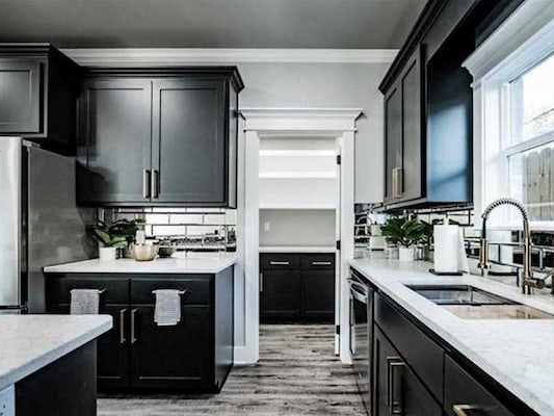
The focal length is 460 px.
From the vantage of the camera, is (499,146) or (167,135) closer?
(499,146)

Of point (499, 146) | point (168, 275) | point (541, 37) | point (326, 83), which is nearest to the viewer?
point (541, 37)

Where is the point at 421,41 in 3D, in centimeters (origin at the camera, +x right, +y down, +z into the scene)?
(83, -96, 263)

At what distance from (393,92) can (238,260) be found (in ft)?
6.04

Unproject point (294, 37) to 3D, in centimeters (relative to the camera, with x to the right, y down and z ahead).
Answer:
(14, -134, 365)

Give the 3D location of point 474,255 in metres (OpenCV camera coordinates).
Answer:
(1.13, 0.27, 2.63)

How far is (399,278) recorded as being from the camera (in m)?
2.42

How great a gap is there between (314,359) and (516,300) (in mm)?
2477

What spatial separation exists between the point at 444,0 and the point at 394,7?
960 millimetres

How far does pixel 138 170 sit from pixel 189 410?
1.74m

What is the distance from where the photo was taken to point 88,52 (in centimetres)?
396

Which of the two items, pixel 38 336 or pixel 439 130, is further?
pixel 439 130

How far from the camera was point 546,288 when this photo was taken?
1804 mm

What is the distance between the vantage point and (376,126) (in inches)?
155

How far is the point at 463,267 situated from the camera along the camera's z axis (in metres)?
2.58

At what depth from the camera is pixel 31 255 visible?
2.98m

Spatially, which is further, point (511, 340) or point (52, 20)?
point (52, 20)

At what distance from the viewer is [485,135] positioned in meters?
2.52

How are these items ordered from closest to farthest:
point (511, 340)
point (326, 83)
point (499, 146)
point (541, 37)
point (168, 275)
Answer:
1. point (511, 340)
2. point (541, 37)
3. point (499, 146)
4. point (168, 275)
5. point (326, 83)

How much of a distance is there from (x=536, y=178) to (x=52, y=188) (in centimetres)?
295

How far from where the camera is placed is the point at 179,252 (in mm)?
3975

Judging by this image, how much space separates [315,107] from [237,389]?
7.57ft

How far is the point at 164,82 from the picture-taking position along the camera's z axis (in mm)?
3516
